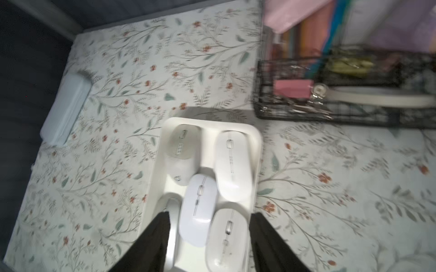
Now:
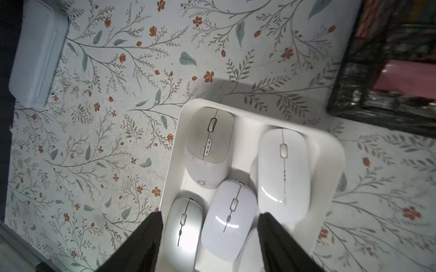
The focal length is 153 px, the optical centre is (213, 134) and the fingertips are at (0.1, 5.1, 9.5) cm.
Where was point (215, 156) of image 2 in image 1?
[185, 154]
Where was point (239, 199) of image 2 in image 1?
[204, 185]
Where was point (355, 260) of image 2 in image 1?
[298, 225]
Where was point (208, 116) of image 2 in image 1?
[181, 129]
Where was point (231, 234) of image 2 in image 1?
[200, 216]
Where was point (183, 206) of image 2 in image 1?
[164, 203]
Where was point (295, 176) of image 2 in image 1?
[238, 159]
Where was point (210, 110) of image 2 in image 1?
[183, 126]
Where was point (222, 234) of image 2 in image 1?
[193, 218]
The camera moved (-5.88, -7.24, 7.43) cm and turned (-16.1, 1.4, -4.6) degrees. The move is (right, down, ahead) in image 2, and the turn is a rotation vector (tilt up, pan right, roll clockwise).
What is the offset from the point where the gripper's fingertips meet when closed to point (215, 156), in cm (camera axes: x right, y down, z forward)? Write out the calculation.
In image 1: (185, 154)
Lens distortion: small
Without the rotation = (185, 154) rotated by (16.1, -1.4, 4.6) degrees = (181, 108)
Parallax in y = 108 - 156 = -48 px
Pixels from centre = 108 - 134 = -26 px
Depth = (focal length * move down - pixels from centre * move ahead) / parallax = (153 * (-7.24) - (-26) * 7.43) / (-48) = (-1107.72 - (-193.18)) / (-48) = -914.54 / (-48) = 19.1 cm
Right of the camera: about 0.3 cm
Down from the camera: about 2.6 cm
Offset = (right, down, depth) - fingertips = (0.3, 2.6, 19.1) - (0.1, 5.1, 9.5) = (0.2, -2.5, 9.6) cm
Between the fingers? no
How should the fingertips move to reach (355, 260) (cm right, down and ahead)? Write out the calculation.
In image 1: (298, 225)
Lens distortion: small
Without the rotation = (298, 225) rotated by (16.1, -1.4, 4.6) degrees = (279, 179)
Parallax in y = 179 - 260 = -81 px
Pixels from centre = 179 - 134 = 45 px
Depth = (focal length * move down - pixels from centre * move ahead) / parallax = (153 * (-7.24) - 45 * 7.43) / (-81) = (-1107.72 - 334.35) / (-81) = -1442.07 / (-81) = 17.8 cm
Right of the camera: about 16.6 cm
Down from the camera: about 13.7 cm
Offset = (right, down, depth) - fingertips = (16.6, 13.7, 17.8) - (0.1, 5.1, 9.5) = (16.5, 8.6, 8.3) cm
Between the fingers? no
